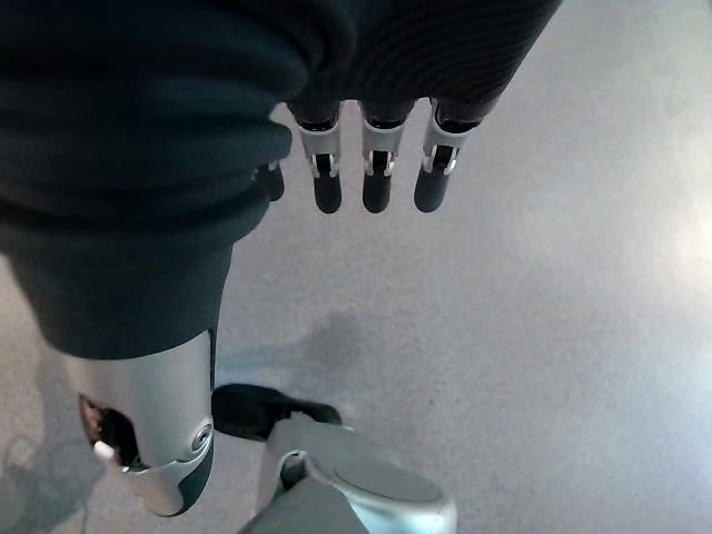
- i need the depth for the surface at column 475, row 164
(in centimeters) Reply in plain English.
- The range from the camera to the surface at column 475, row 164 is 64.4 centimeters.
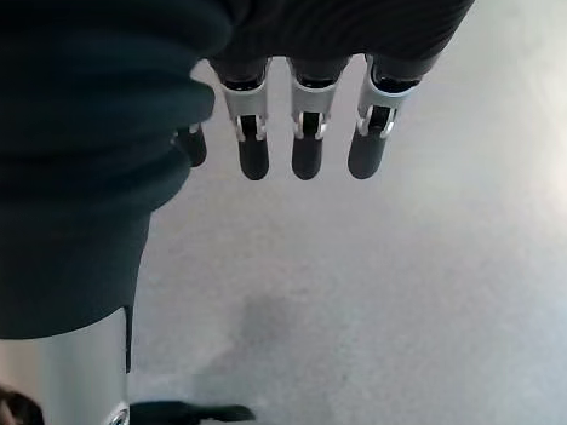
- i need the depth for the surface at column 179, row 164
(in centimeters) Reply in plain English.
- The range from the camera to the surface at column 179, row 164 is 8.1 centimeters.
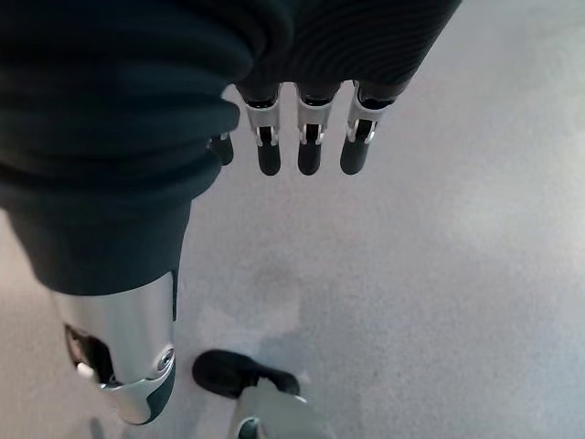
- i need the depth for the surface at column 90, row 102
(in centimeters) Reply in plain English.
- The range from the camera to the surface at column 90, row 102 is 5.5 centimeters.
